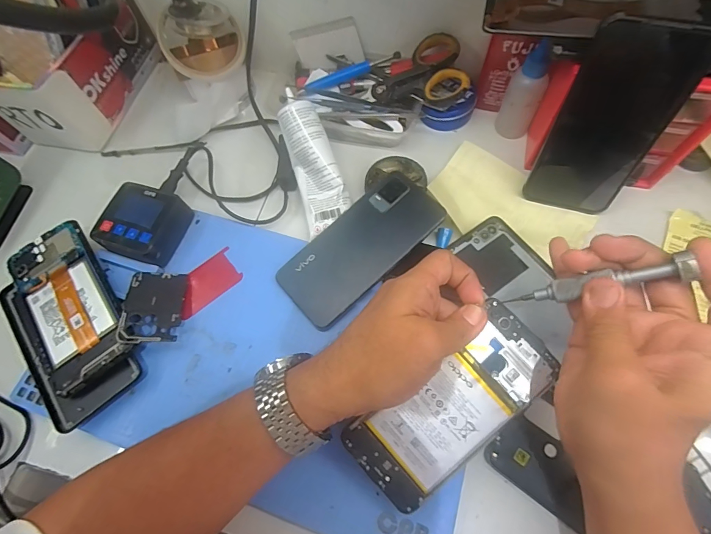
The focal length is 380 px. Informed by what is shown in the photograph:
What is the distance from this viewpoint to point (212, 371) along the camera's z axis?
1.085 feet

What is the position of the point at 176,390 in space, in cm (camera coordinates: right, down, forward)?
(-15.4, 10.6, 32.6)

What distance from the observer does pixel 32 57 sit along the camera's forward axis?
1.235 ft

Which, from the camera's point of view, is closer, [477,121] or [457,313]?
[457,313]

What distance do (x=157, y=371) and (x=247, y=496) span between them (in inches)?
5.61

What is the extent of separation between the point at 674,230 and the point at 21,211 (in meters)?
0.67

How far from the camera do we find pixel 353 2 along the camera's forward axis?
15.66 inches

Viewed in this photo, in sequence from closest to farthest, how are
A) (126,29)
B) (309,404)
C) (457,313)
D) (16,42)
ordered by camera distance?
(309,404) < (457,313) < (16,42) < (126,29)

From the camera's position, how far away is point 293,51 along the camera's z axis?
0.44 meters

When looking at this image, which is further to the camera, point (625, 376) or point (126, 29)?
point (126, 29)

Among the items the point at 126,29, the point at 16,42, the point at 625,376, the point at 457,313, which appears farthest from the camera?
the point at 126,29

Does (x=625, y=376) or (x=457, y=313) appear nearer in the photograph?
(x=625, y=376)

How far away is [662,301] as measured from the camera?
22.6 cm

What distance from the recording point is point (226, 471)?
0.23 m

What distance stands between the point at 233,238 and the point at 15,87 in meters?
0.26

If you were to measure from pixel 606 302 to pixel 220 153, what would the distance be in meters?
0.39

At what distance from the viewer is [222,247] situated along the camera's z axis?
0.38 meters

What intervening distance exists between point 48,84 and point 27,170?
0.406ft

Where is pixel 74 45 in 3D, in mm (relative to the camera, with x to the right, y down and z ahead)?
(-288, -227, 390)

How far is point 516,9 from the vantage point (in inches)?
11.86

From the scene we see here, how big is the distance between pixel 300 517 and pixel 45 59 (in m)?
0.48

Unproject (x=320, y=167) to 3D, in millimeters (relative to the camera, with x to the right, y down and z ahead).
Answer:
(-34, -96, 369)

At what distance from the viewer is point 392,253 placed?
34.6 cm
